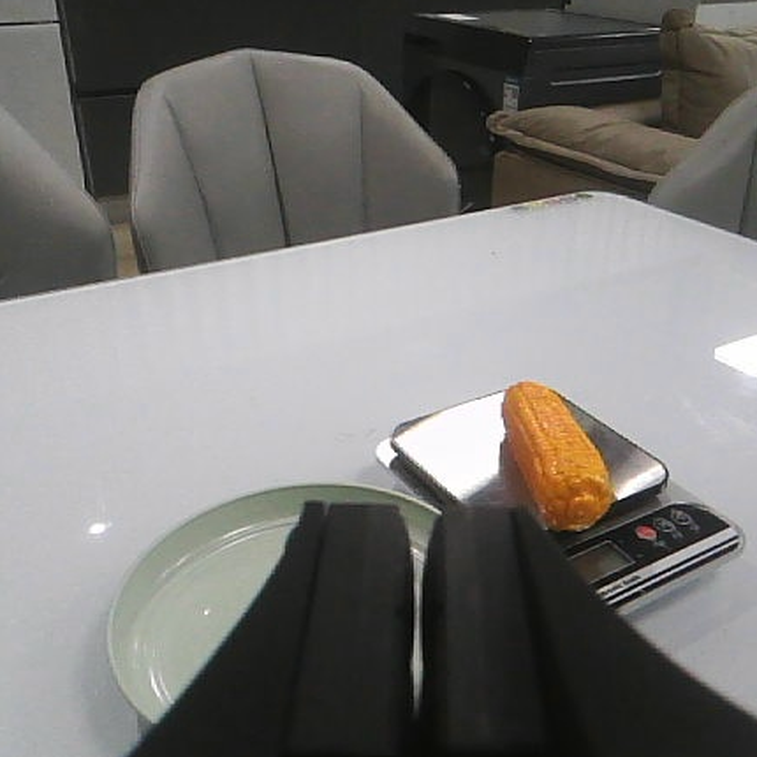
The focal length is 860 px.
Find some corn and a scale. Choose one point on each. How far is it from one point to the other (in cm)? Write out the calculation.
Corn: pixel (562, 465), depth: about 47.2 cm
Scale: pixel (659, 536), depth: about 50.3 cm
Offset in the image plane: about 7.5 cm
Depth offset = 50.3 - 47.2 = 3.1 cm
Total distance = sqrt(offset in the image plane^2 + depth offset^2) = sqrt(7.5^2 + 3.1^2) = 8.1 cm
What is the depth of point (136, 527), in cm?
53.8
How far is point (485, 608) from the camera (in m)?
0.09
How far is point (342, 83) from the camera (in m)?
1.28
